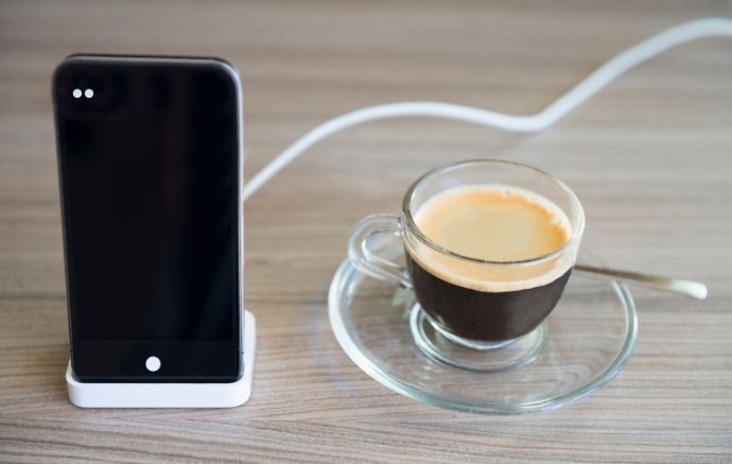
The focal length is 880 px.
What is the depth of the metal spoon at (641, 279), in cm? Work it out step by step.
Edges: (578, 263), (708, 294)
Actual size across the view ≈ 8.1 cm
Size in pixels = √((708 − 578)² + (294 − 263)²) = 134 px
Distance = focal length × actual size ÷ size in pixels = 880 × 8.1 ÷ 134 = 53.2 cm
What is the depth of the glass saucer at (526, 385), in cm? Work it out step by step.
Edges: (330, 327), (635, 347)
Actual size across the view ≈ 17.5 cm
Size in pixels = √((635 − 330)² + (347 − 327)²) = 306 px
Distance = focal length × actual size ÷ size in pixels = 880 × 17.5 ÷ 306 = 50.3 cm
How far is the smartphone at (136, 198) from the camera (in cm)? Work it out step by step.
Edges: (146, 56), (148, 383)
Actual size across the view ≈ 15.7 cm
Size in pixels = √((148 − 146)² + (383 − 56)²) = 327 px
Distance = focal length × actual size ÷ size in pixels = 880 × 15.7 ÷ 327 = 42.3 cm
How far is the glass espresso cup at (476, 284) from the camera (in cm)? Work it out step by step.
Edges: (409, 187), (559, 301)
Actual size across the view ≈ 10.6 cm
Size in pixels = √((559 − 409)² + (301 − 187)²) = 188 px
Distance = focal length × actual size ÷ size in pixels = 880 × 10.6 ÷ 188 = 49.6 cm
